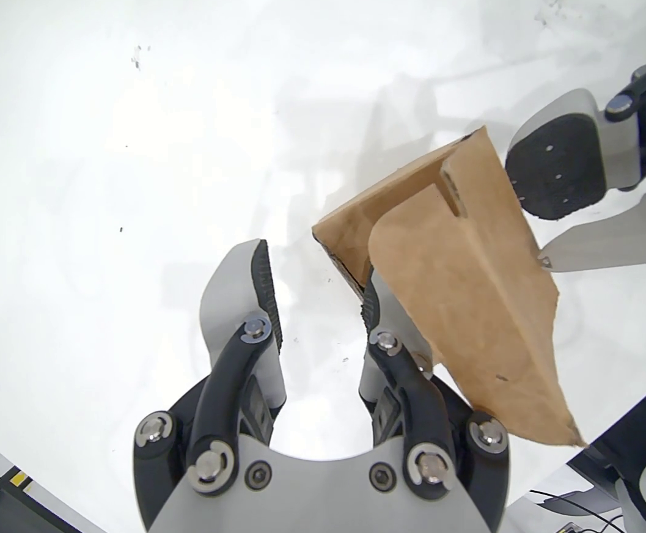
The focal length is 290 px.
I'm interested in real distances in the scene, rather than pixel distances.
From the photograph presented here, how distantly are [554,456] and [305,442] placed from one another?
0.213 meters

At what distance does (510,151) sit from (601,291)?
16.4 centimetres

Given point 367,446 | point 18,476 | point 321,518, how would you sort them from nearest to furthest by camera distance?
1. point 321,518
2. point 367,446
3. point 18,476

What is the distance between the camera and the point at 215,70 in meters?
0.185

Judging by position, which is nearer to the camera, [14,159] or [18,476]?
[14,159]

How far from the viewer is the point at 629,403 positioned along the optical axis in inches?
8.89

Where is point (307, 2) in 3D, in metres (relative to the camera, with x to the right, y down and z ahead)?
(-0.009, -0.164, 0.176)

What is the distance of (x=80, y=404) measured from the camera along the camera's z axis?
240 mm

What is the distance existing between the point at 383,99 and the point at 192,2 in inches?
5.37

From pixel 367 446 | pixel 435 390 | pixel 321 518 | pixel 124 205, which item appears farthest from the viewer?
pixel 367 446

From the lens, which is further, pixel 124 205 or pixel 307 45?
pixel 124 205

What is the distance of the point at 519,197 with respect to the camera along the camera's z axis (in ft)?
0.466

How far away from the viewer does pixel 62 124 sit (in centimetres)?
19.4

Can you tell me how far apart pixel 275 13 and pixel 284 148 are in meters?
0.081

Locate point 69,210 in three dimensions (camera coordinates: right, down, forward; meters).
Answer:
(-0.187, -0.042, 0.206)

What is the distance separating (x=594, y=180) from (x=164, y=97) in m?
0.248

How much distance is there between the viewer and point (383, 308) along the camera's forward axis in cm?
10.2

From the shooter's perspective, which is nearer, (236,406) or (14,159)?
(236,406)

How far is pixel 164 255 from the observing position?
0.211m

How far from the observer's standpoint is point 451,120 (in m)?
0.188

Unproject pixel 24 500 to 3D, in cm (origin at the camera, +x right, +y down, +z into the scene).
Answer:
(-84.9, 66.5, 70.9)

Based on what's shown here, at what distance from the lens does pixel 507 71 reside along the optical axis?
18.2 centimetres

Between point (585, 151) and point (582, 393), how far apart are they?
0.692 ft
